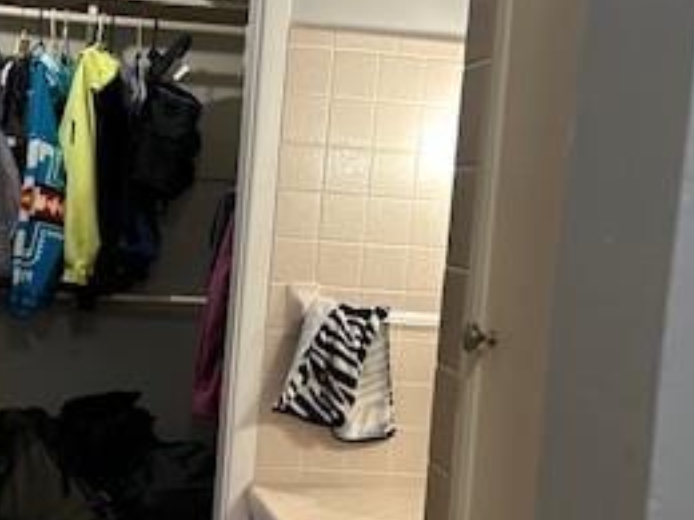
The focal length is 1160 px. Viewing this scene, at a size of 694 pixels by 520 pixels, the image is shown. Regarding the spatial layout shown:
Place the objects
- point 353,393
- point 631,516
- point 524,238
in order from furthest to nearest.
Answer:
point 353,393
point 524,238
point 631,516

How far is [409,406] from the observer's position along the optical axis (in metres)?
2.70

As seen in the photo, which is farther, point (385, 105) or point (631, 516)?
point (385, 105)

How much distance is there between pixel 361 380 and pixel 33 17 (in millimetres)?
1594

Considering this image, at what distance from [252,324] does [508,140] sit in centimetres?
156

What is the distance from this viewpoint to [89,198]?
326 centimetres

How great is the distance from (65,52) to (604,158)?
300 centimetres

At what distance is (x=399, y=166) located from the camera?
2646 millimetres

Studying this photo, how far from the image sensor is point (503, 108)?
108 cm

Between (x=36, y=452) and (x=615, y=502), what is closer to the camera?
(x=615, y=502)

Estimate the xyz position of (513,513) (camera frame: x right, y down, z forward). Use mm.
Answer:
(138, 212, 975)

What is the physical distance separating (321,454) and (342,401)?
0.53ft

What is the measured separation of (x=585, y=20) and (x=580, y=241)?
114 millimetres

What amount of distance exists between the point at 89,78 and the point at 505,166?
232cm

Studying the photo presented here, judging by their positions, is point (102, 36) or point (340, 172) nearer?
point (340, 172)

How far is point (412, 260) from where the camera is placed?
2668 mm

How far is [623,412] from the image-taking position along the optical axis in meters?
0.54

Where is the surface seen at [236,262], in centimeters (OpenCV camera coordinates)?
(-25, 1, 257)

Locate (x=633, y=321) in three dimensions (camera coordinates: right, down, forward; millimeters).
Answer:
(128, 28, 536)

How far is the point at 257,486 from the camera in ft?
8.43

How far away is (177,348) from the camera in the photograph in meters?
3.73

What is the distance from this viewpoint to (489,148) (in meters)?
1.10

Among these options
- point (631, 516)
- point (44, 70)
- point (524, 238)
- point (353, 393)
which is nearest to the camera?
point (631, 516)
